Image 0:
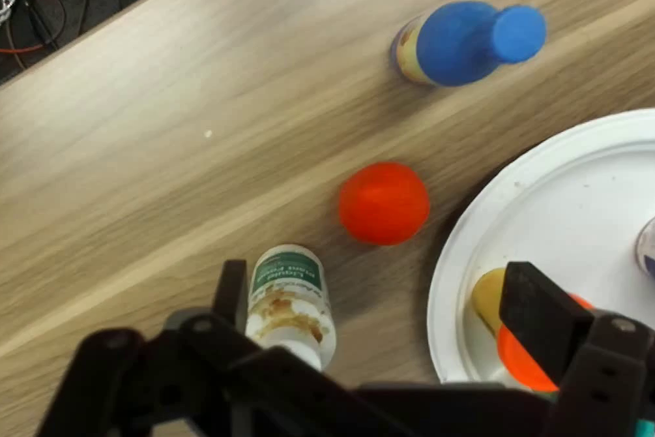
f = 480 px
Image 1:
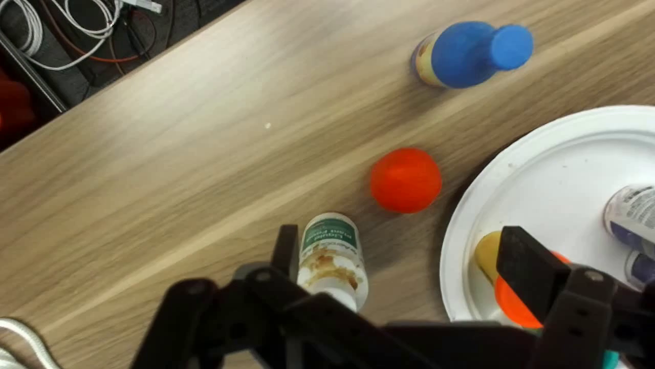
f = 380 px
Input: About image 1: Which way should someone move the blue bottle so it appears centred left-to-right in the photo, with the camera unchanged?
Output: left
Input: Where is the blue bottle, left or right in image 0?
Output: right
